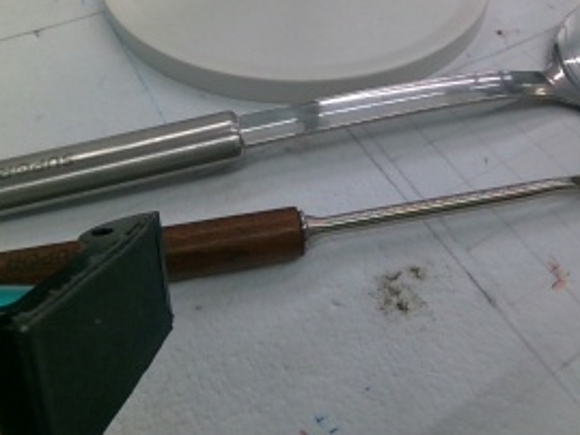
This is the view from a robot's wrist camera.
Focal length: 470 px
**Question:** I'd like to know which is nearer the camera: the spot at pixel column 529, row 367 or the spot at pixel column 78, row 110. Tell me briefly.
**Answer:** The spot at pixel column 529, row 367 is closest.

**Question:** How far does the camera sit from the spot at pixel column 238, row 194? Tell me briefly.
**Answer:** Maybe 179 mm.

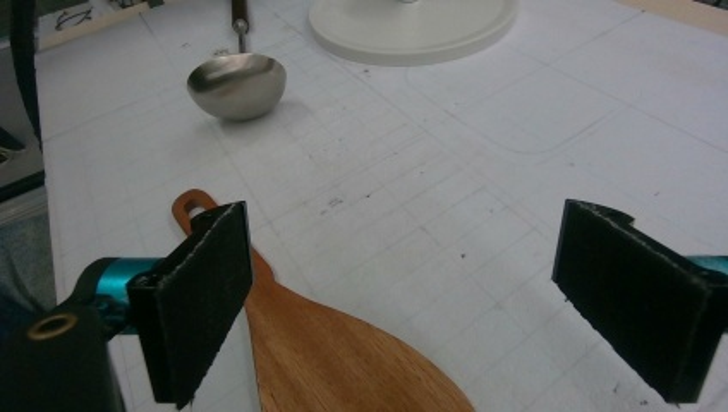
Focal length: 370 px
**Question:** I'd like to know which is nearer the camera: the spot at pixel column 668, row 268 or the spot at pixel column 224, row 199. Tell me briefly.
**Answer:** The spot at pixel column 668, row 268 is closest.

**Question:** How far does the camera sit from the spot at pixel column 234, row 332? Tell me briefly.
**Answer:** Maybe 186 mm.

